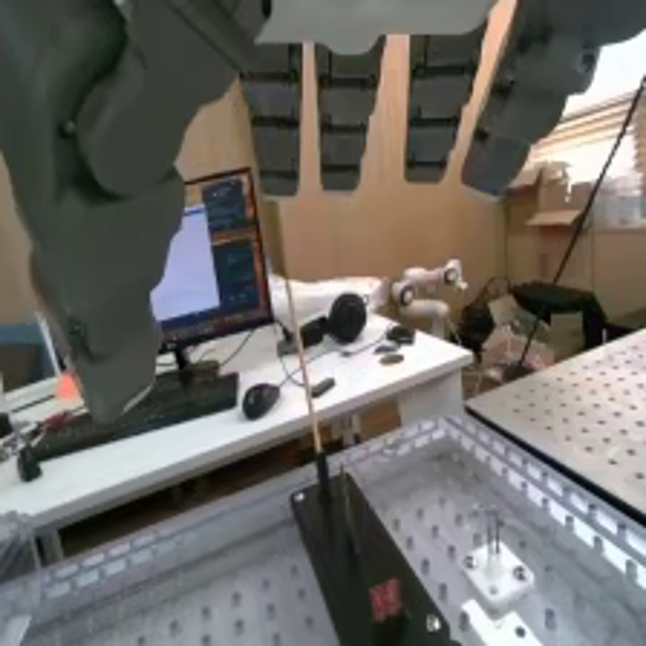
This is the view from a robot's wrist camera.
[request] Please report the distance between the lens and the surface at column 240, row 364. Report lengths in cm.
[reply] 111.1cm
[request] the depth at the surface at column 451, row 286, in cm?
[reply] 287.7cm
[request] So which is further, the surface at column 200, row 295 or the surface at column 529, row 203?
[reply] the surface at column 529, row 203
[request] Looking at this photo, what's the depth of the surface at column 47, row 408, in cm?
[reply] 110.2cm
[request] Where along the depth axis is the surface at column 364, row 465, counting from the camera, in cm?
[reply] 45.6cm
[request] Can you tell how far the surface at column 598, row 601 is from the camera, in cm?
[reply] 26.3cm
